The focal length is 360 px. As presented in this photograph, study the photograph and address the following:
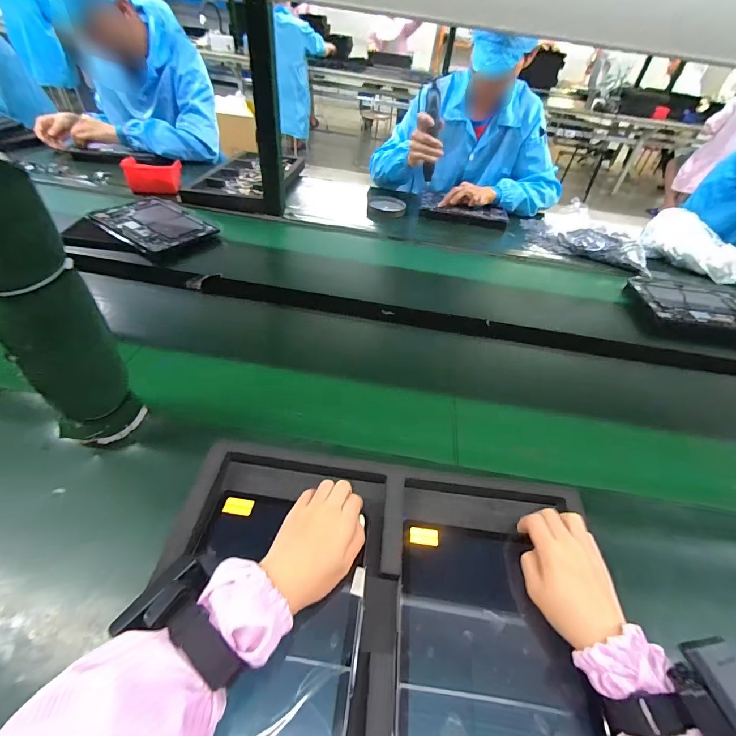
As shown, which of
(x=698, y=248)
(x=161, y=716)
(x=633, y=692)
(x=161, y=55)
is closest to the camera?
(x=161, y=716)

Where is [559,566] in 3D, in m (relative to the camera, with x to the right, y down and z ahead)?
(0.177, 0.183, 0.336)

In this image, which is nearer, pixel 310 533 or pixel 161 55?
pixel 310 533

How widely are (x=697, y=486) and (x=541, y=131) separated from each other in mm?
997

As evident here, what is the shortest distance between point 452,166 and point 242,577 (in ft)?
3.91

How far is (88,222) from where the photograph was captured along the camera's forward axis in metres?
0.76

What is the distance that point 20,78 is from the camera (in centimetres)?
114.8

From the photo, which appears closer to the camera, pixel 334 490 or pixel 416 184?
pixel 334 490

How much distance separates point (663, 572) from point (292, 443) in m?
0.47

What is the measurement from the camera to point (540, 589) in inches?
13.36

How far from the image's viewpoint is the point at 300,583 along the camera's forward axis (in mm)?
303

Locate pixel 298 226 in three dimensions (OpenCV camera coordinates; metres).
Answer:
(-0.181, -0.369, 0.948)

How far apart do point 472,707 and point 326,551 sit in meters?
0.17

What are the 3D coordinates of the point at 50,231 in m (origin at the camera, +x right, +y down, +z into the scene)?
(-0.262, -0.113, 0.301)

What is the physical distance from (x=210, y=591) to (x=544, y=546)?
0.990 feet

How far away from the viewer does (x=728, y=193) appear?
1.17 m

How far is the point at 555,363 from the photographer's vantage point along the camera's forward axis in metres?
0.60

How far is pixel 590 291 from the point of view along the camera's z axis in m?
0.86

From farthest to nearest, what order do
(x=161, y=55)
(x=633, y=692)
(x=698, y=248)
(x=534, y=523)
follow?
(x=161, y=55), (x=698, y=248), (x=534, y=523), (x=633, y=692)

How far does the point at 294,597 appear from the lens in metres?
0.30

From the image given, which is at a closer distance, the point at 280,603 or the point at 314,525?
the point at 280,603

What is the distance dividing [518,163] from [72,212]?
3.825 ft

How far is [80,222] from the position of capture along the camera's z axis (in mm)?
753
